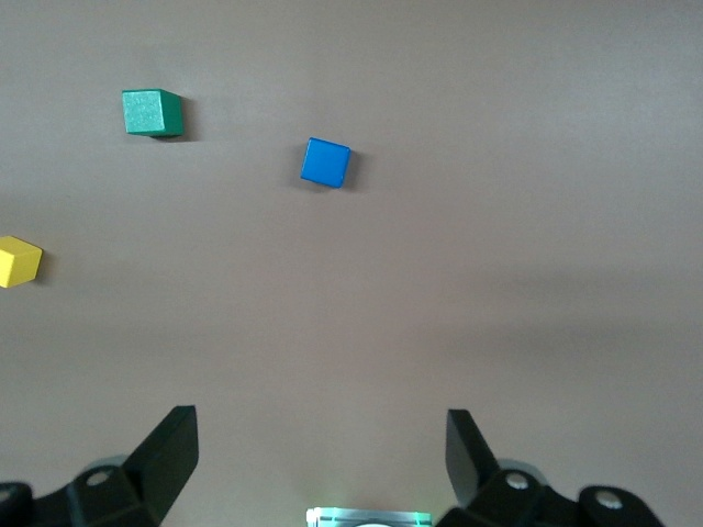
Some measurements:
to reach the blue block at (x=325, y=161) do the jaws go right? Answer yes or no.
no
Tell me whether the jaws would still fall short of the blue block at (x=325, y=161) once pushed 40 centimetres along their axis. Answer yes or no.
no
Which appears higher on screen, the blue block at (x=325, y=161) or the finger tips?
the blue block at (x=325, y=161)
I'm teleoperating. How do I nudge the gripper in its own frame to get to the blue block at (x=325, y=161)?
left by 1.9 centimetres, up by 13.9 centimetres and forward by 34.0 centimetres
